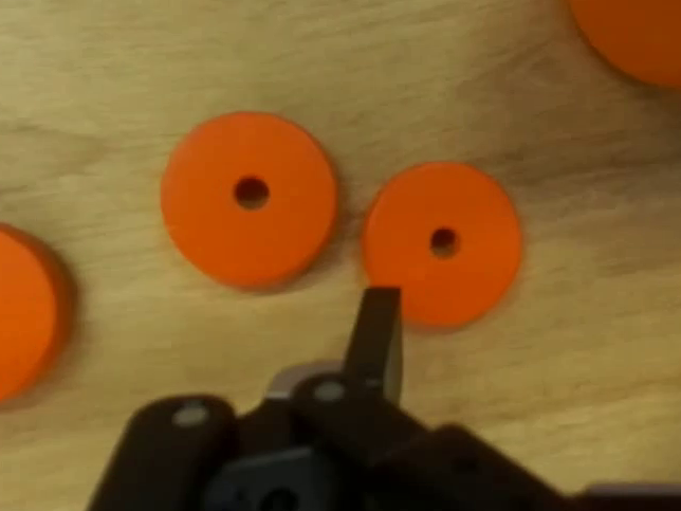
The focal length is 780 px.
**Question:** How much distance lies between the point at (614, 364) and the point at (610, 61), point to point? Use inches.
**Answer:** Around 3.0 inches, point to point.

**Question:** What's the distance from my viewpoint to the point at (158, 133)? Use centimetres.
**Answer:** The depth is 17.6 centimetres.

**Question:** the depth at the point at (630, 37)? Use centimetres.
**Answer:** 16.1 centimetres, roughly.

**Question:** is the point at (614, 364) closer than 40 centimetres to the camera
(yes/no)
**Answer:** yes

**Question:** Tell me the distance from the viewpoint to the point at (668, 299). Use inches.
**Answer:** About 7.4 inches from the camera.

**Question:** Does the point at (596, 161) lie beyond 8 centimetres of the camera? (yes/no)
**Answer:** yes

